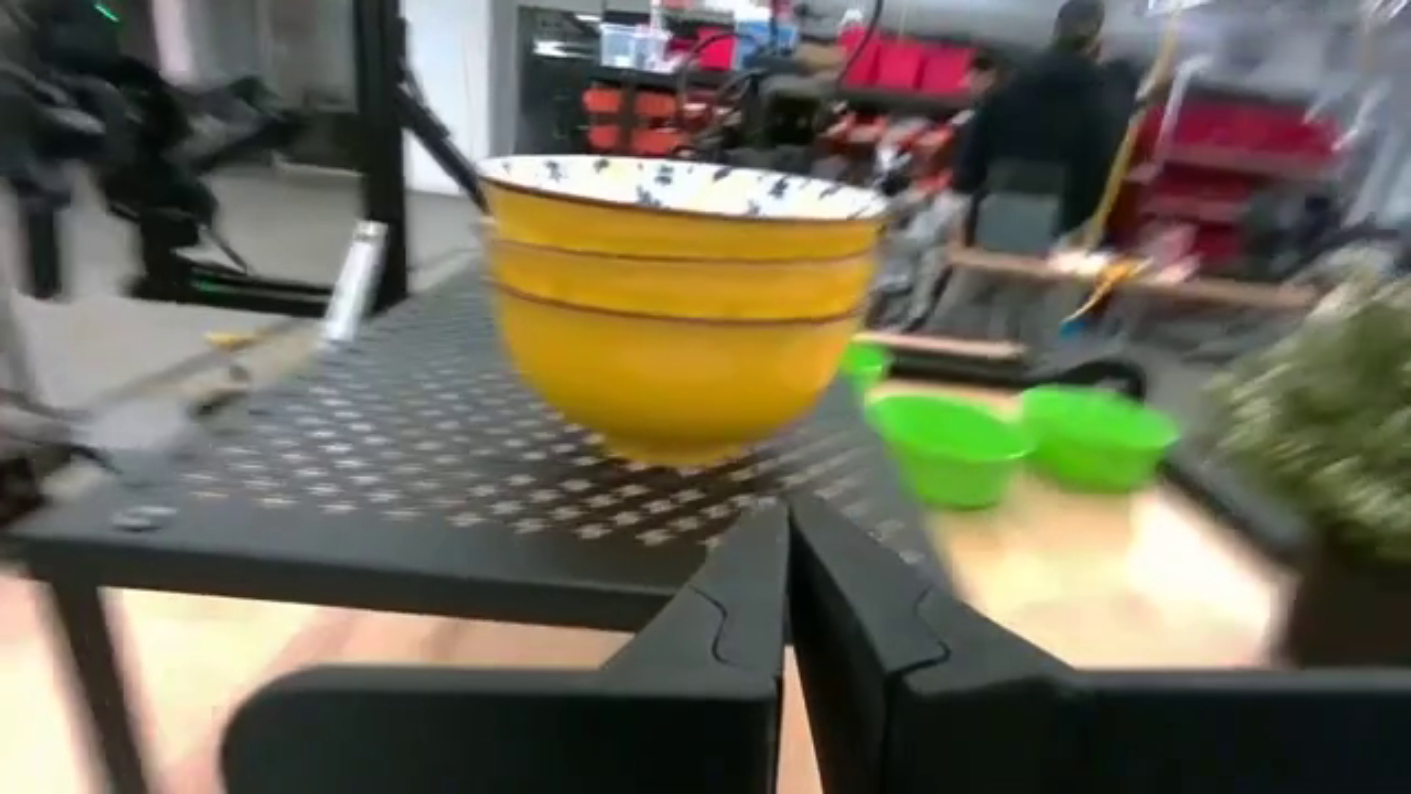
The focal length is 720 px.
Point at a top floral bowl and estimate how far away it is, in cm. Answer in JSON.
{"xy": [576, 201], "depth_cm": 16.3}
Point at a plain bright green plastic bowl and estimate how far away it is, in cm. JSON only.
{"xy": [942, 464], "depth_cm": 51.1}
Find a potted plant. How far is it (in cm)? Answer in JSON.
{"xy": [1315, 395], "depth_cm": 32.5}
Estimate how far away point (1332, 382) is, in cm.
31.9
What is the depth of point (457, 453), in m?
0.220
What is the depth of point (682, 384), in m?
0.185
